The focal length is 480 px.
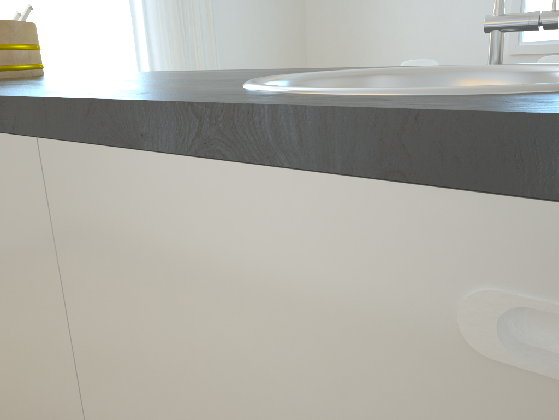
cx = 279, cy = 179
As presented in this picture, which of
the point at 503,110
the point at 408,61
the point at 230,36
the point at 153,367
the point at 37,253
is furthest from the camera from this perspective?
the point at 230,36

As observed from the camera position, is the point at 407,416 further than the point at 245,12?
No

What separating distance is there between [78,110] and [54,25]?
110 inches

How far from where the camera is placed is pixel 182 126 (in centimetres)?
36

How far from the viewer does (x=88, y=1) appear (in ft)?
9.82

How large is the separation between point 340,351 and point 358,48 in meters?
4.46

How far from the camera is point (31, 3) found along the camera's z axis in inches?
107

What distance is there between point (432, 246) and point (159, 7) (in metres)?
3.29

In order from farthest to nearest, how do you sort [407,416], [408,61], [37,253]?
[408,61]
[37,253]
[407,416]

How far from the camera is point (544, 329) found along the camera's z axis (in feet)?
0.83

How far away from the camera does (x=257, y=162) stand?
1.06 feet

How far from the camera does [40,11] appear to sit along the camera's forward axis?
2.76 meters

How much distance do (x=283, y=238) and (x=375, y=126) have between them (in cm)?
10

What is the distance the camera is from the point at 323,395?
34cm

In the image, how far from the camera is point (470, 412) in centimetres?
27

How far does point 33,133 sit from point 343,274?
0.36 meters

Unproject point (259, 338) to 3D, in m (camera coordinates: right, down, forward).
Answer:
(-0.01, 0.12, 0.36)

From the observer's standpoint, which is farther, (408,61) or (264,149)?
(408,61)

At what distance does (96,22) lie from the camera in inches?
120

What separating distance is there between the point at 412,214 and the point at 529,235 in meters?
0.06

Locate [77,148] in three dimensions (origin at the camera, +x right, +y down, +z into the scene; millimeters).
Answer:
(-188, -29, 448)

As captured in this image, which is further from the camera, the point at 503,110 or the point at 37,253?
the point at 37,253

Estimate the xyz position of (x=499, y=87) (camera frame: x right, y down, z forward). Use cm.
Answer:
(14, -6, 31)
